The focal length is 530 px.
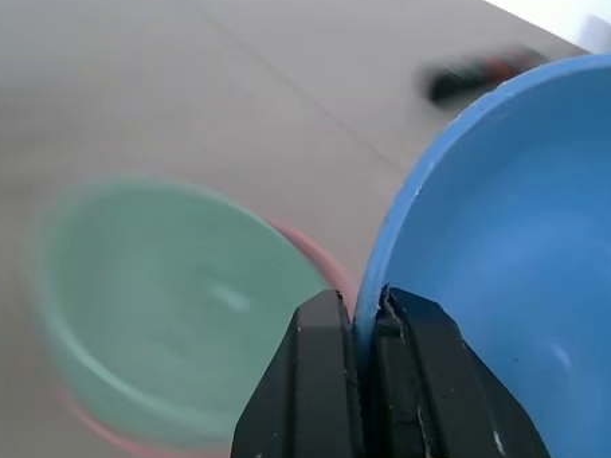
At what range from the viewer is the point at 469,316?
0.403 feet

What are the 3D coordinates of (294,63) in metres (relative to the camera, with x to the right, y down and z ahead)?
(-0.010, -0.160, 0.521)

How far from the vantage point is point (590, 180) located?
0.405 ft

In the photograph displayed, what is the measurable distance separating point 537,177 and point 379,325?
0.065 m

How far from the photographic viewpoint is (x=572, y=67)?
3.67 inches

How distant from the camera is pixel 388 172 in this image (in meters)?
0.413

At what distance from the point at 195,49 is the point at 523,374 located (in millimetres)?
466

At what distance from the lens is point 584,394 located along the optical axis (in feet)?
0.420

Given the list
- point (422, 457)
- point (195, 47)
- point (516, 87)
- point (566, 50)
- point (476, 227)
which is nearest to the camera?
point (422, 457)

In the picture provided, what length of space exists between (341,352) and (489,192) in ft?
0.202

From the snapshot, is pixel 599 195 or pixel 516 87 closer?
pixel 516 87

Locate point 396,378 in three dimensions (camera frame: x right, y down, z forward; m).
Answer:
(0.012, 0.019, 0.068)

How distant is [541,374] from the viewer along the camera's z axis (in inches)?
5.00

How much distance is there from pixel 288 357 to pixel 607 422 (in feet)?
0.326

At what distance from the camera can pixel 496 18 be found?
0.713 metres

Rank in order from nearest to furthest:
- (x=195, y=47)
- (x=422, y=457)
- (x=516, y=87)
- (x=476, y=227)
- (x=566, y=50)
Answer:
(x=422, y=457)
(x=516, y=87)
(x=476, y=227)
(x=195, y=47)
(x=566, y=50)

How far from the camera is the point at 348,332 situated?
7.6 cm

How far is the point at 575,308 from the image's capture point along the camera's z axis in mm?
130

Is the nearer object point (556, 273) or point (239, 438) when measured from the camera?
point (239, 438)

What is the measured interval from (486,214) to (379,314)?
5.1 centimetres

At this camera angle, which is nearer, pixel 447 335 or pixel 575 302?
pixel 447 335

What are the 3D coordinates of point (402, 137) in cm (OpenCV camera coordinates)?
(8.2, -7.7, 45.2)
